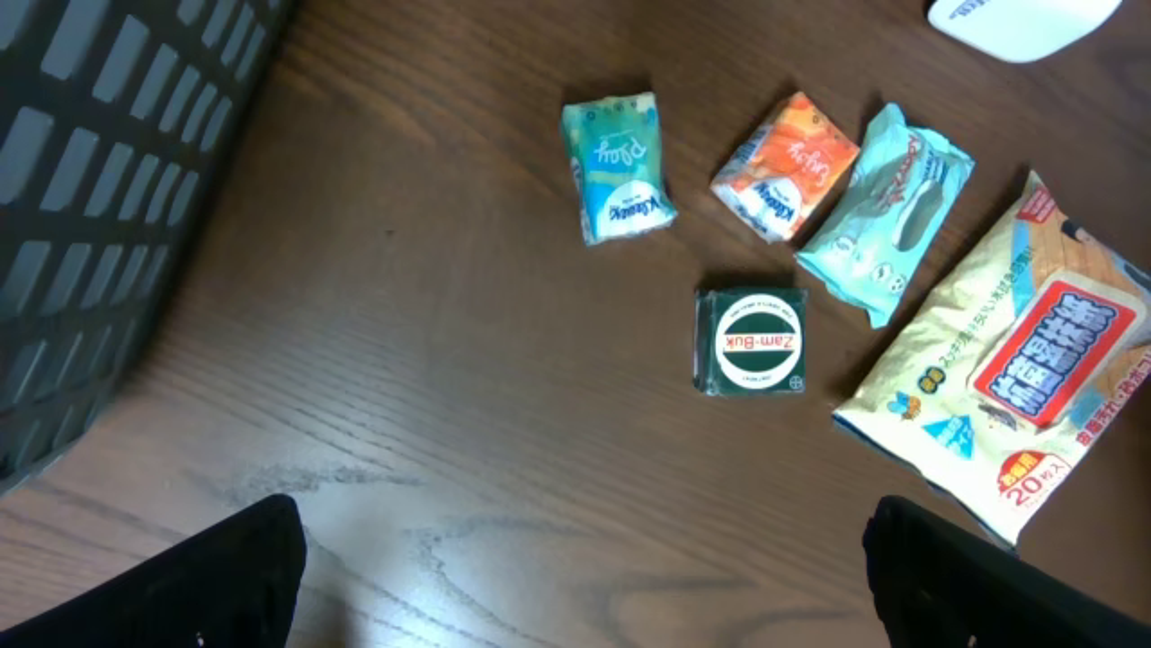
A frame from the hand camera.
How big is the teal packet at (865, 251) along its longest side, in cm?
11.7cm.

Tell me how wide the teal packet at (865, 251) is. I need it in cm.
5.6cm.

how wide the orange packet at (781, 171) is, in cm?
7.4cm.

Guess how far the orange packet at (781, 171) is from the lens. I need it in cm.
33.0cm.

